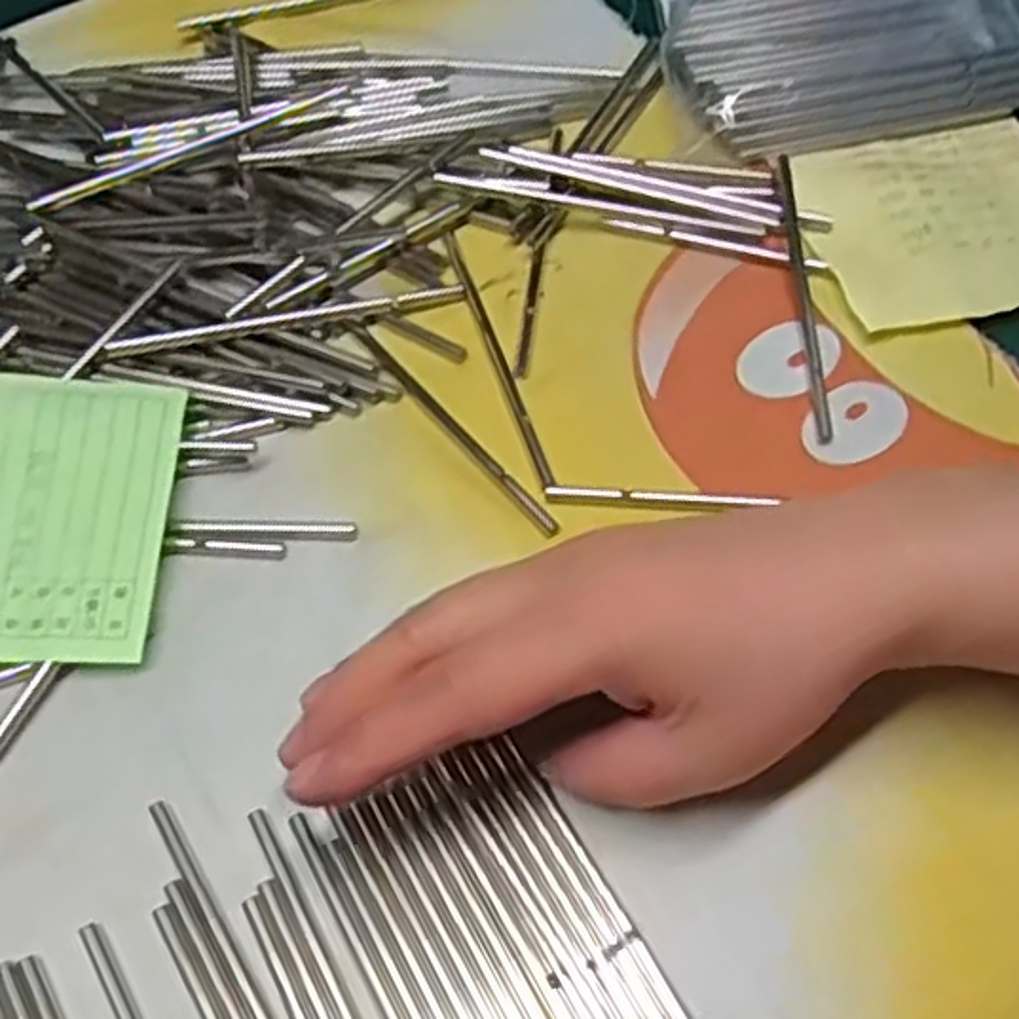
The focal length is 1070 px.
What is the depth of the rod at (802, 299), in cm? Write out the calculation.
Edges: (780, 155), (827, 445)
Actual span: about 10.1 cm
Span in pixels = sqrt((827 - 780)^2 + (445 - 155)^2) = 294 px
Distance = focal length * actual span / span in pixels = 1070 * 10.1 / 294 = 36.8 cm
